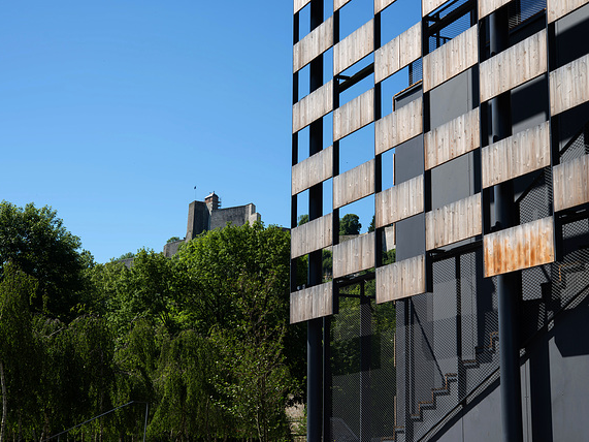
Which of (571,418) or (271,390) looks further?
(271,390)

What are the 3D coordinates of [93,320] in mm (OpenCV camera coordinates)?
(-6494, 3214, 23892)

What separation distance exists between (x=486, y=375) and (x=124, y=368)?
15.4 m

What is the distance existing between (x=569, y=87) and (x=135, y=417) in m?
17.9

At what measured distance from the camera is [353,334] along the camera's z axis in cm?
2020

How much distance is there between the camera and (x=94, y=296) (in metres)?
55.2

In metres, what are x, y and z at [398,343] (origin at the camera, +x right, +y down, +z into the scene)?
(2.80, 3.28, 19.98)

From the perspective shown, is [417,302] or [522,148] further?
[417,302]

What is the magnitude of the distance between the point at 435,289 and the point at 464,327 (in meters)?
1.88

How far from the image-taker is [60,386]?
73.5 feet

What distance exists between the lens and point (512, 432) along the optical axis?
537 inches

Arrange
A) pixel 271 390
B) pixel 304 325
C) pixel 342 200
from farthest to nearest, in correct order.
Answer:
pixel 304 325 > pixel 271 390 > pixel 342 200

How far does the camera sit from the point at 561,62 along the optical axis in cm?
1589

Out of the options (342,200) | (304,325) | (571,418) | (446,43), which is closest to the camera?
(571,418)

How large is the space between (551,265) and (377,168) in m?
5.88

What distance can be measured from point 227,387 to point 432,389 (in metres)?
14.5

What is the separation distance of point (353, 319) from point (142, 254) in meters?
30.9

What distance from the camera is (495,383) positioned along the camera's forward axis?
1545 centimetres

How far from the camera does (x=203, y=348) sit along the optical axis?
3143 cm

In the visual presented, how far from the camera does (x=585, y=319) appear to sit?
44.9 ft

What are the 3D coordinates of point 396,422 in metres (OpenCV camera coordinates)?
(2.62, 5.17, 19.09)

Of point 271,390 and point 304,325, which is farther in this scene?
point 304,325

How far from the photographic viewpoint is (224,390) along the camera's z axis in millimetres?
30586
